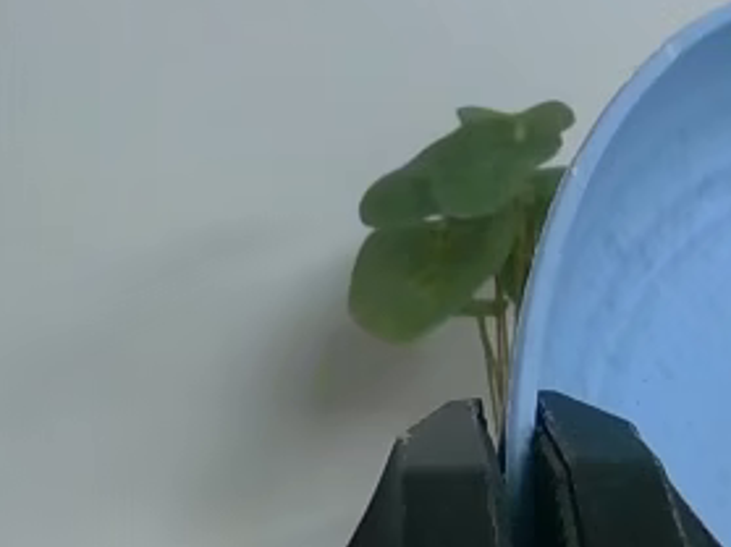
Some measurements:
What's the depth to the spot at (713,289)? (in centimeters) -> About 13.9 centimeters.
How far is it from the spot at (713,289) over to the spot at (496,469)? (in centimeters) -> About 7.2 centimeters.
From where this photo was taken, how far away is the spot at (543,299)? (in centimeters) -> About 10.6 centimeters.
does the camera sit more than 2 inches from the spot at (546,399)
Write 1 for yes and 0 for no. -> 1
